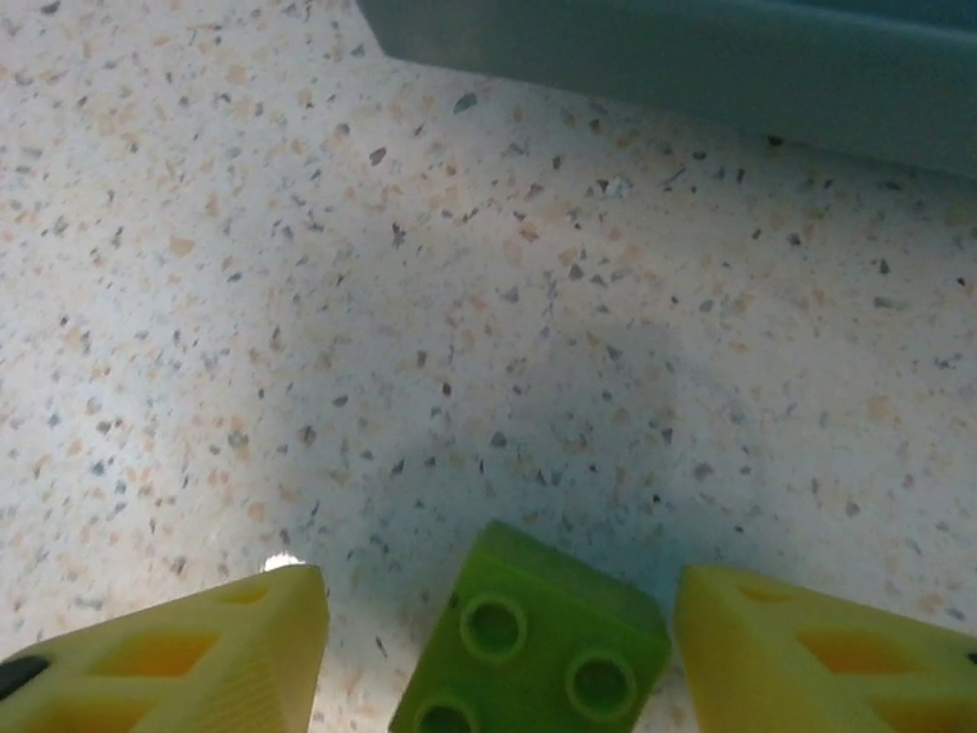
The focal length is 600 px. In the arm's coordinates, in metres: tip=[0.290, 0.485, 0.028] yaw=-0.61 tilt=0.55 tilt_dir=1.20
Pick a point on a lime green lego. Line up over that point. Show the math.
Lime green lego: pixel (535, 642)
Going straight down, the gripper lands at: (499, 594)
Offset right in the picture ≈ 0.006 m
Offset up in the picture ≈ -0.004 m
Picture right, in the arm's axes = (cos(yaw), sin(yaw)) = (cos(-0.61), sin(-0.61)) = (0.820, -0.573)
Picture up, in the arm's axes = (-sin(yaw), cos(yaw)) = (0.573, 0.820)
Move = offset right × picture right + offset up × picture up = 0.006 × (0.820, -0.573) + (-0.004) × (0.573, 0.820) = (0.003, -0.007) m
Target = tip + move = (0.290, 0.485) + (0.003, -0.007) = (0.293, 0.478) m
Length of the move = √(0.003² + (-0.007)²) = 0.008 m
Lined up to begin with (within 0.02 m)? 0.008 < 0.02, so yes
